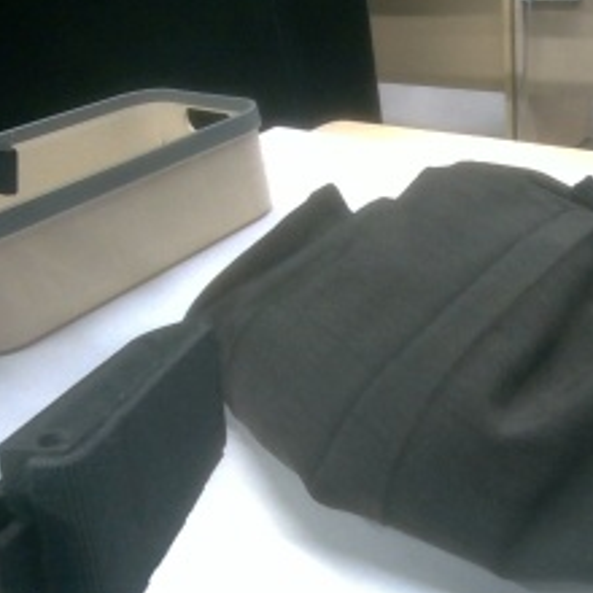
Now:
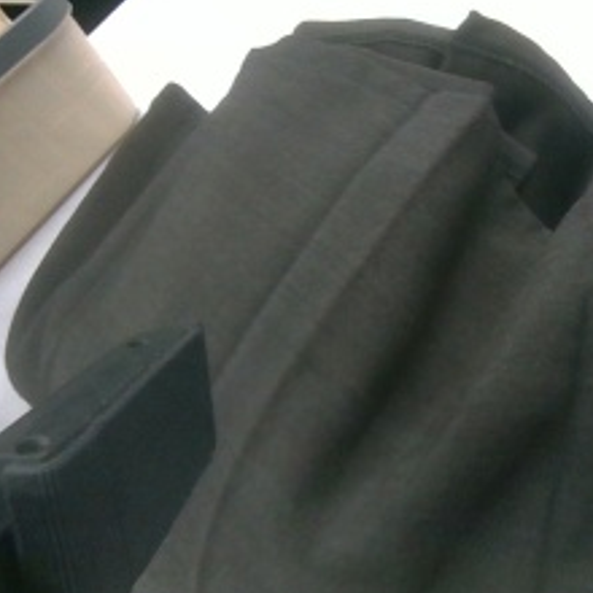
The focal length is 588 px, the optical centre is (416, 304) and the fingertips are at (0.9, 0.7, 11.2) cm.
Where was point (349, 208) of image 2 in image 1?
[517, 256]
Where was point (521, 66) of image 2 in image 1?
out of view
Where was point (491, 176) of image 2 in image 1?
out of view
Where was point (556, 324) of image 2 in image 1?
out of view
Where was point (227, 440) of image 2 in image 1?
[433, 365]
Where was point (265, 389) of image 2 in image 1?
[464, 339]
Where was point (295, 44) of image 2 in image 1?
[471, 166]
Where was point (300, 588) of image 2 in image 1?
[486, 453]
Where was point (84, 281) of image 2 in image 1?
[270, 284]
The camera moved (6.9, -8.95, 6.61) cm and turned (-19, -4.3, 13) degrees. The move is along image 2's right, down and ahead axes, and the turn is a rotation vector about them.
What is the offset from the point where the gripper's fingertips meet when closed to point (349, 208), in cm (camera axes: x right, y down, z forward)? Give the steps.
In image 1: (517, 256)
Lens distortion: small
Without the rotation = (517, 256) rotated by (19, 4.3, -13) degrees = (536, 15)
Shift in y = 15 - 208 = -193 px
Pixels from centre = 15 - 304 = -289 px
Depth = (focal length * move down - pixels from centre * move ahead) / shift = (588 * (-8.95) - (-289) * 6.61) / (-193) = (-5262.6 - (-1910.29)) / (-193) = -3352.31 / (-193) = 17.4 cm
Right of the camera = (x - centre x) * depth / focal length = (349 - 416) * 17.4 / 588 = -2.0 cm
Down from the camera = (y - centre y) * depth / focal length = (208 - 304) * 17.4 / 588 = -2.8 cm
From the fingertips = (right, down, depth) - fingertips = (-2.0, -2.8, 17.4) - (0.9, 0.7, 11.2) = (-2.9, -3.5, 6.2) cm
Would closing now pinch that exact spot? no
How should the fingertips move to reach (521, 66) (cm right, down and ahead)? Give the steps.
In image 1: out of view, so can't triangulate
Depth ~ 21.7 cm
Right of the camera = (x - centre x) * depth / focal length = (521 - 416) * 21.7 / 588 = 3.9 cm
Down from the camera = (y - centre y) * depth / focal length = (66 - 304) * 21.7 / 588 = -8.8 cm
From the fingertips = (right, down, depth) - fingertips = (3.9, -8.8, 21.7) - (0.9, 0.7, 11.2) = (3.0, -9.5, 10.5) cm
Would closing now pinch that exact spot? no
